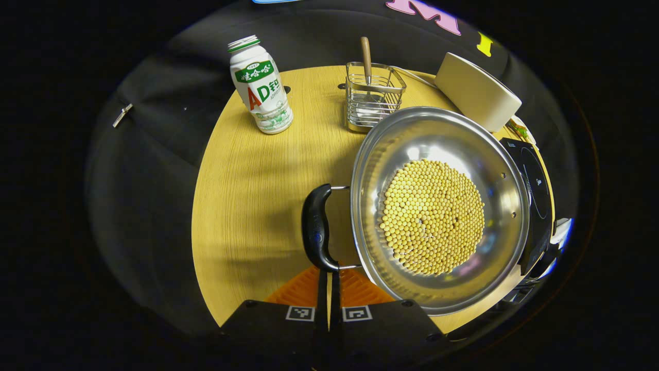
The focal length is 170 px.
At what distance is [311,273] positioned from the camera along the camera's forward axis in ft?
0.37

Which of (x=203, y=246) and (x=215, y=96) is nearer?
(x=203, y=246)

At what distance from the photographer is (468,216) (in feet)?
0.57

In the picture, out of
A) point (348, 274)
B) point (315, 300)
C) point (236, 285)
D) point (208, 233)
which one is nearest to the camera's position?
point (315, 300)

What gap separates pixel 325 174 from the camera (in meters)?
0.22

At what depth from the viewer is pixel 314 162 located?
22.6cm

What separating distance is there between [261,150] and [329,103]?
0.16 m

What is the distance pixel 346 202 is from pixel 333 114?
179 millimetres

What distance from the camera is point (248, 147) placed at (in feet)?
0.79

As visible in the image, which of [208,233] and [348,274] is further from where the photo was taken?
[208,233]

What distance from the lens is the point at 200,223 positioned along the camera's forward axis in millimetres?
189

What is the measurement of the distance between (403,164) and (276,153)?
182mm

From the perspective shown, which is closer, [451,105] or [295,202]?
[295,202]

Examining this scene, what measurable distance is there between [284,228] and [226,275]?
118 millimetres

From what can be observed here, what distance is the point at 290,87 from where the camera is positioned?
31.1 centimetres

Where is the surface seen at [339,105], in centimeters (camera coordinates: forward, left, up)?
(27.2, -1.9, 17.6)

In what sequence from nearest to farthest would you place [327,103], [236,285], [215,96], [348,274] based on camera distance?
[348,274] < [236,285] < [327,103] < [215,96]

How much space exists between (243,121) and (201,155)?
1.280 feet

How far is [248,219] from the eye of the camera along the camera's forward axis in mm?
193

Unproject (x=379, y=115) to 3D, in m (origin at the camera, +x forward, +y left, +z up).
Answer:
(0.216, -0.075, 0.124)

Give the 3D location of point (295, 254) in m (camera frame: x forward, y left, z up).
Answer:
(0.176, 0.038, -0.086)

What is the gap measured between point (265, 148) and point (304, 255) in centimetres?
18.5

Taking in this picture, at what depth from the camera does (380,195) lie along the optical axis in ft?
0.63
